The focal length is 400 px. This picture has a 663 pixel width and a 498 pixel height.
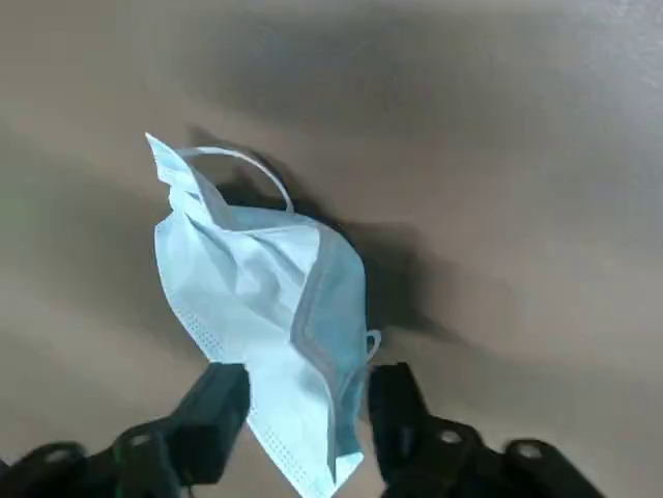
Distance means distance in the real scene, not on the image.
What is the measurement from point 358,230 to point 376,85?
2.30 inches

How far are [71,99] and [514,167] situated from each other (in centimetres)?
20.9

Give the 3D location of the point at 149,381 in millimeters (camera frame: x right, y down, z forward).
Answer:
(-136, 94, 294)

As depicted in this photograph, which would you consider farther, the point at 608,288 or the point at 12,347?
the point at 12,347

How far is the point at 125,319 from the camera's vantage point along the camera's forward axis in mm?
269

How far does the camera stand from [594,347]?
15.6 cm

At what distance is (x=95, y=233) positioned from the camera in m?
0.24

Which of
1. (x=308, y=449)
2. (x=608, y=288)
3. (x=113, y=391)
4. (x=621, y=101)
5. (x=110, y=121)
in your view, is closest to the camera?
(x=621, y=101)

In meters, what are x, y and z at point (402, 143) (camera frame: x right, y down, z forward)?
(0.025, -0.041, 0.149)

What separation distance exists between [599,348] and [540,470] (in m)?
0.09

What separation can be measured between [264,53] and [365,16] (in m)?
0.04

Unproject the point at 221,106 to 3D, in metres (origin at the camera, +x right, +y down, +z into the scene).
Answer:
(-0.048, -0.063, 0.170)

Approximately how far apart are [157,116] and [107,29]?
0.04 meters

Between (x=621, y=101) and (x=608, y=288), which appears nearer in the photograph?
(x=621, y=101)

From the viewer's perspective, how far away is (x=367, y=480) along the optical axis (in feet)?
0.82

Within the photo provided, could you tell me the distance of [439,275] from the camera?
16.8cm

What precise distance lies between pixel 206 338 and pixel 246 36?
14.0 centimetres

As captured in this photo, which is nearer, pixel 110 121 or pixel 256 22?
pixel 256 22

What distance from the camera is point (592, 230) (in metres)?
0.14

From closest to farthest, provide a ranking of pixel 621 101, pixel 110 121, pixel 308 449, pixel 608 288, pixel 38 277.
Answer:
pixel 621 101 < pixel 608 288 < pixel 308 449 < pixel 110 121 < pixel 38 277

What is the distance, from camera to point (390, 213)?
16.4 cm

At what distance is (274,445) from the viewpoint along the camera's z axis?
184 millimetres

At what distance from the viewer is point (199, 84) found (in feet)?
0.56
